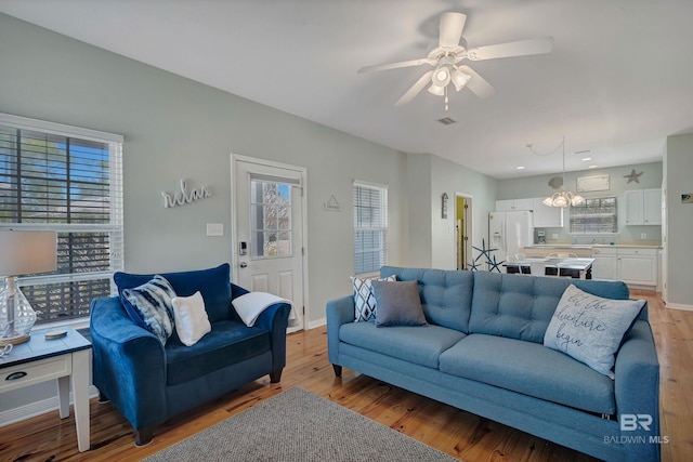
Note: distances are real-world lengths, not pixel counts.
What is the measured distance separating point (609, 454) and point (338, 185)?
363 centimetres

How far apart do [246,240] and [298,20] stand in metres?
2.10

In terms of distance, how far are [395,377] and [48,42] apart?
3382 mm

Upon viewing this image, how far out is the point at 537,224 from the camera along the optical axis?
7.72 meters

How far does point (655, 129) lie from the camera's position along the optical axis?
14.4 feet

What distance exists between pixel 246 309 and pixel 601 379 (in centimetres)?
232

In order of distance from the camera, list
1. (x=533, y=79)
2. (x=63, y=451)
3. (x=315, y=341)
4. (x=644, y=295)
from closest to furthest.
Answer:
(x=63, y=451)
(x=533, y=79)
(x=315, y=341)
(x=644, y=295)

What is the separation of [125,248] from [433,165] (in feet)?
15.8

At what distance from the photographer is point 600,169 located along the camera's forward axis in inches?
281

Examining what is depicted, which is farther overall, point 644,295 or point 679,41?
point 644,295

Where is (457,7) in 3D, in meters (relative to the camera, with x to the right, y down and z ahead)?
(0.68, -1.37, 2.00)

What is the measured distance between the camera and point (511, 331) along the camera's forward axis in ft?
7.36

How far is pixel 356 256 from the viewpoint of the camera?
189 inches

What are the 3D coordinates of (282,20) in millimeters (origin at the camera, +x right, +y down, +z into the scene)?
(-422, -1384, 2143)

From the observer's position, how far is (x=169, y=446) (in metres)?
1.89

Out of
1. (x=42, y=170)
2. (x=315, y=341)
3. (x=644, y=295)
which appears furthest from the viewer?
(x=644, y=295)

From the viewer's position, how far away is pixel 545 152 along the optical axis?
563 centimetres

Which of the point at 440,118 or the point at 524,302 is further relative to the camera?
the point at 440,118

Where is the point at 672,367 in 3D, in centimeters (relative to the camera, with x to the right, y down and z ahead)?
(283, 118, 283)

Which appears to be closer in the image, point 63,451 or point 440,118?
point 63,451

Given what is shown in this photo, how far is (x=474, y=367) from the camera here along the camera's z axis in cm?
192

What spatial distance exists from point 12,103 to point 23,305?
1.33 metres

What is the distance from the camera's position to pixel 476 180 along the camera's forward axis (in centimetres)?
751
